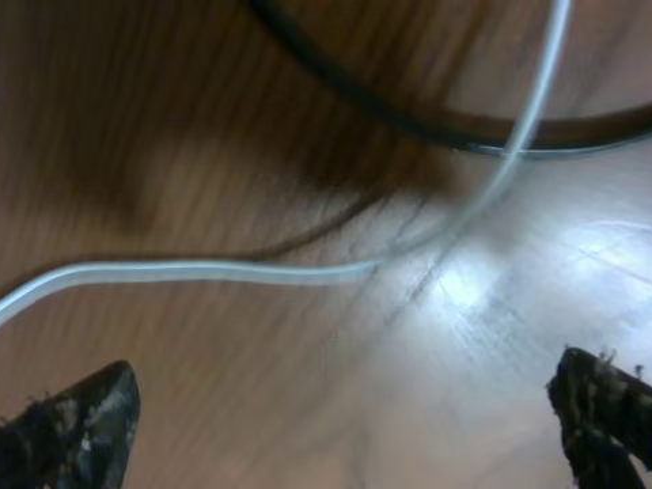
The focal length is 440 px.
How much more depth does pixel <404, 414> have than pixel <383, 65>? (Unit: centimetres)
4.5 cm

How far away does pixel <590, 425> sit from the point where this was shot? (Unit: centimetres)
8.1 cm

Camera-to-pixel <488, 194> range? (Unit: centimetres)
11.7 cm

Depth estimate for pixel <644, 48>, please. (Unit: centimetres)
9.9 cm

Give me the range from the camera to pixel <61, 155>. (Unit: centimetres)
12.6 cm

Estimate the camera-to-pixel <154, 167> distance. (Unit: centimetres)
12.5 cm

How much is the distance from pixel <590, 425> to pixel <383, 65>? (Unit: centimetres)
8.9 cm

